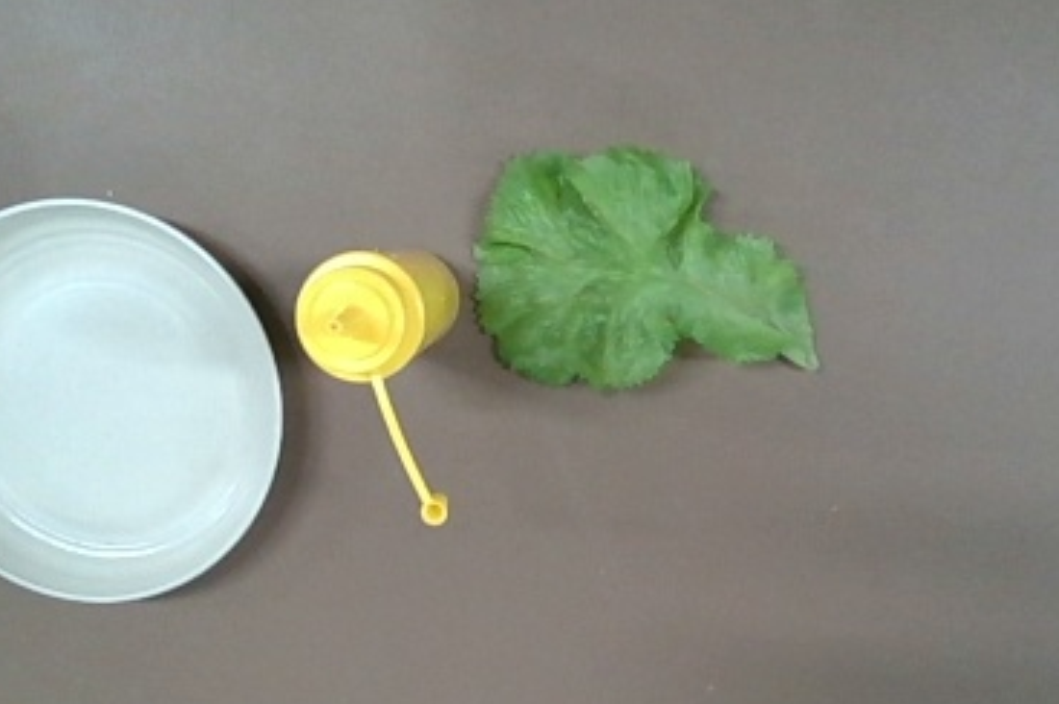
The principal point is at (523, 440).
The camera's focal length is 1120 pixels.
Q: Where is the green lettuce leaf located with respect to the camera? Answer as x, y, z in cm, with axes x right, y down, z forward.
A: 4.0, -7.9, 52.0
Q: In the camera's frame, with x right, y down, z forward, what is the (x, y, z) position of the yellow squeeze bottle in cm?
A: -5.2, -4.6, 39.0
